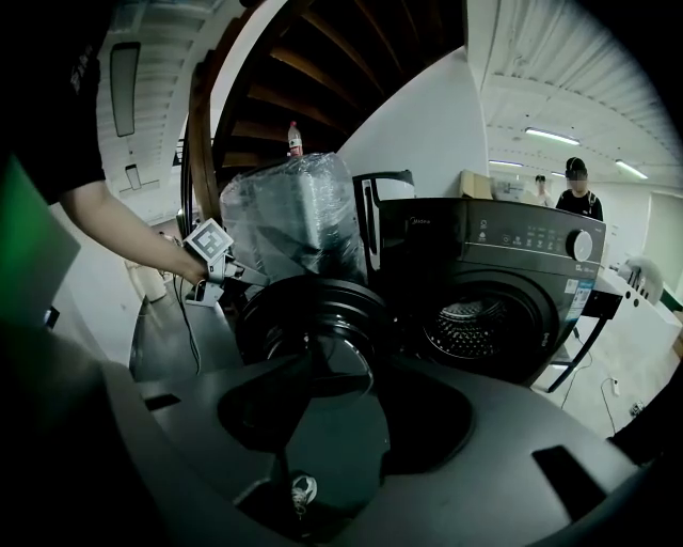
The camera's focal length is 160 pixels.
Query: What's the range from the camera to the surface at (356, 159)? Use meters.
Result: About 1.549 m
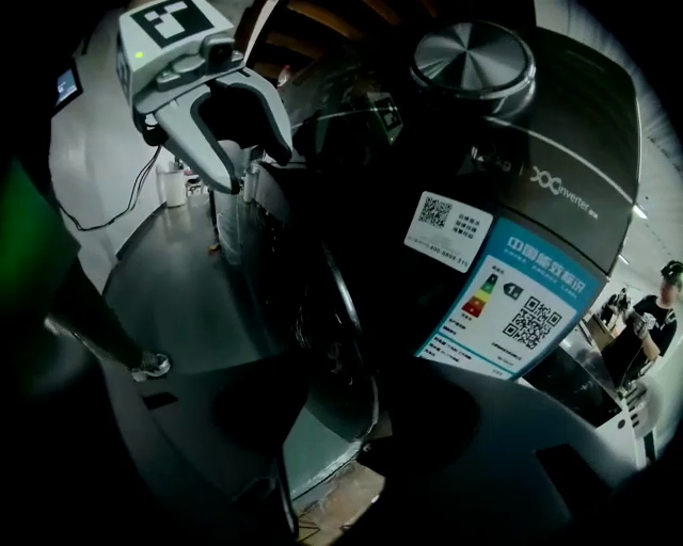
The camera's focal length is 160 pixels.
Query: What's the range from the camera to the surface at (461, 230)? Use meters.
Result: About 0.073 m
